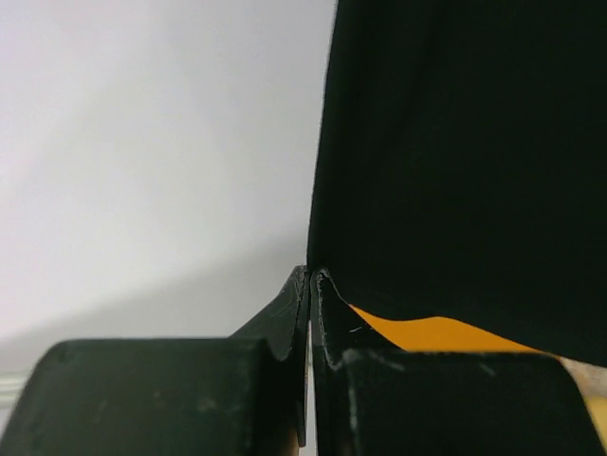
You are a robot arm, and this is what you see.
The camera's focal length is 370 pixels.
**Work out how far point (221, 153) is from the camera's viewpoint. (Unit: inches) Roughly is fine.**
Approximately 19 inches.

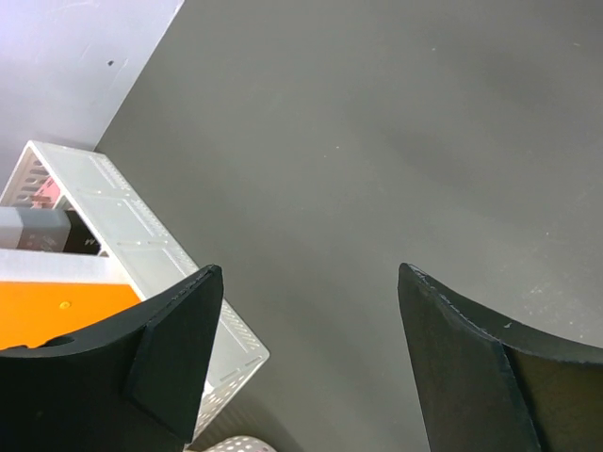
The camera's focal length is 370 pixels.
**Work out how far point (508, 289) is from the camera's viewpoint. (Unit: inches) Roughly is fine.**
Approximately 11 inches.

